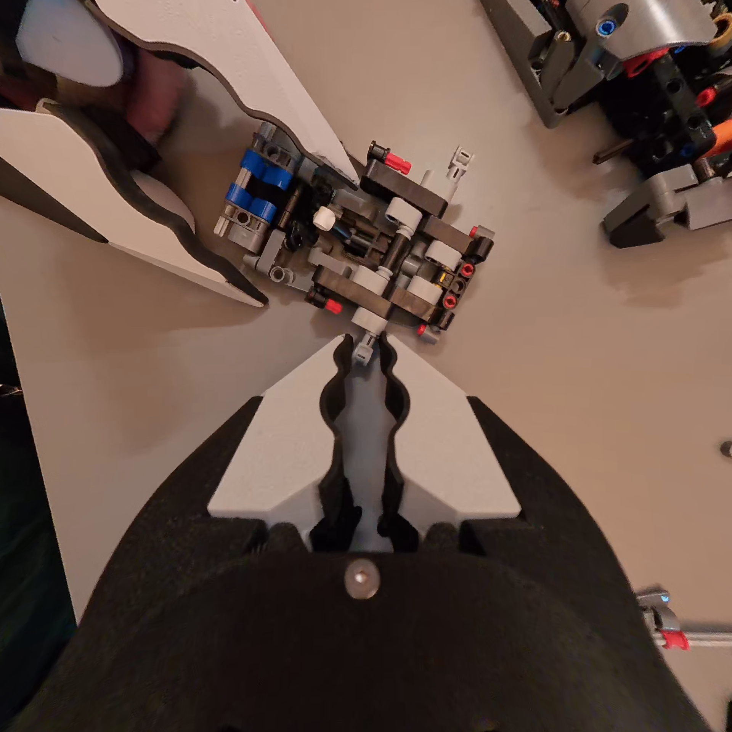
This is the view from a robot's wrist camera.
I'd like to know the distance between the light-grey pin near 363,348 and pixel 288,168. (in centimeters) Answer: 9.1
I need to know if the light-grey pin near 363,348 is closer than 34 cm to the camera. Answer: Yep.
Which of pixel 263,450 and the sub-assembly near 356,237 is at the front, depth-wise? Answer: pixel 263,450
